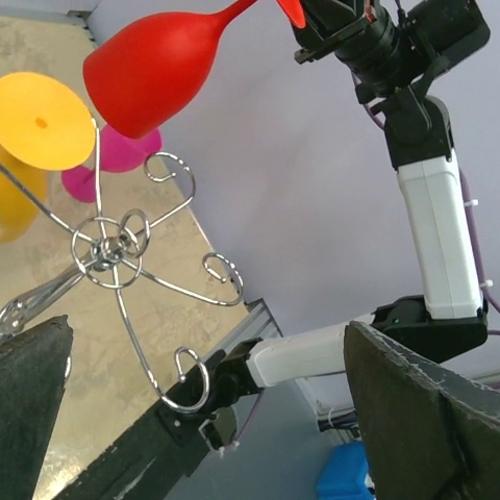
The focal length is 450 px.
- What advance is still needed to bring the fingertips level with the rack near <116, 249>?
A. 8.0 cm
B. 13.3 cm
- B
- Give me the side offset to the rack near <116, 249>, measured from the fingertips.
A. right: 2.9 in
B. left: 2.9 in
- B
